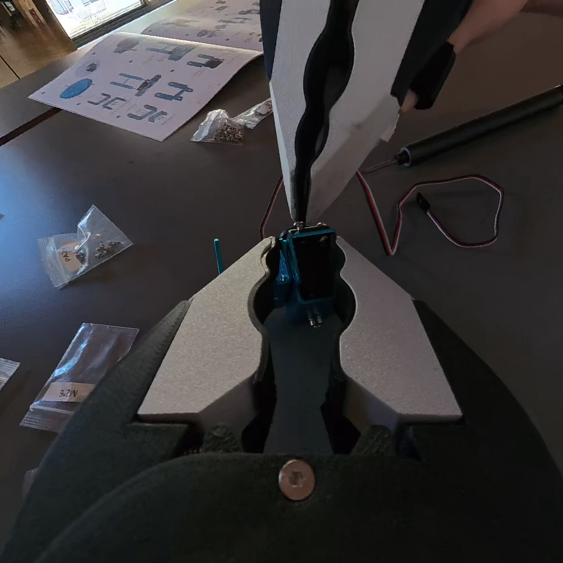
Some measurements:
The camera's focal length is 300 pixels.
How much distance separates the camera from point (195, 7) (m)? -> 0.559 m
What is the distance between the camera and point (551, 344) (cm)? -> 14.9 cm
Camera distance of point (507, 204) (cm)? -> 19.9 cm
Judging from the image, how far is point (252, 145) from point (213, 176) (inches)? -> 2.0 in
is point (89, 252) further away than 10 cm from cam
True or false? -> True
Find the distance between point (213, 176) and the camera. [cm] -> 27.6 cm
